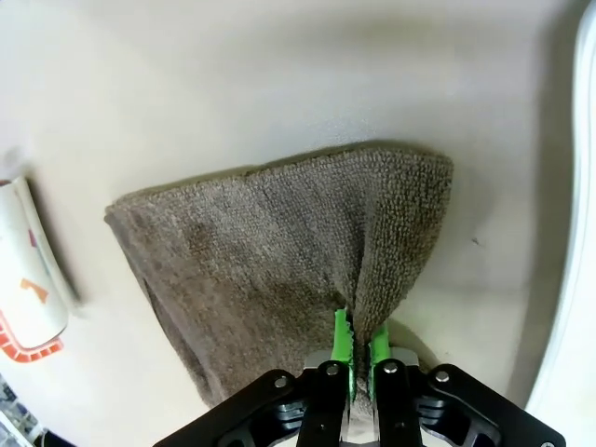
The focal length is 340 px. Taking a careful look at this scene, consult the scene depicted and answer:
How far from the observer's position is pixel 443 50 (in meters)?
0.102

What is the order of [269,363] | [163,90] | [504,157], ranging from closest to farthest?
[504,157] < [163,90] < [269,363]

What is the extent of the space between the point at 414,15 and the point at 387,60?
21mm

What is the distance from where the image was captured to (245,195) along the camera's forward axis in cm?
13.8

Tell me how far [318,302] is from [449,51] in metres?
0.116

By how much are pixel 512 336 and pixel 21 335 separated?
29.1cm

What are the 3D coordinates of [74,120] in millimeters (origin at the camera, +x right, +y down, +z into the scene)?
(-120, -62, 152)

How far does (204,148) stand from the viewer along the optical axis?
0.141 metres

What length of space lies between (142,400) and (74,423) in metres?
0.262

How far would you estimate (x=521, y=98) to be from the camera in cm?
10.0

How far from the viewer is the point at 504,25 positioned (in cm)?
9.0

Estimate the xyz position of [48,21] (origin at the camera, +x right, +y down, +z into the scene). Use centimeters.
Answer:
(-14.0, -12.2, 13.0)

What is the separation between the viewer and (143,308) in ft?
0.641

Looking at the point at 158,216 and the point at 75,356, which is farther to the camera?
the point at 75,356

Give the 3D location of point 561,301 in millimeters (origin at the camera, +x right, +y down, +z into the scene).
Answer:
(129, 33, 126)

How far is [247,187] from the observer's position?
13.6 centimetres

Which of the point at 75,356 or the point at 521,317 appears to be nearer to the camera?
the point at 521,317

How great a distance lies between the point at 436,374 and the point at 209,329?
12.0cm

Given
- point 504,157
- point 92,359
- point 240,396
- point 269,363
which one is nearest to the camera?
point 240,396

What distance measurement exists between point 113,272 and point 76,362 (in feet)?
0.518

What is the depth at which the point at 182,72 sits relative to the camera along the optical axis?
12.9cm

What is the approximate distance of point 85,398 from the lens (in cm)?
30.1

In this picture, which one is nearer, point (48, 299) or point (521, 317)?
point (521, 317)
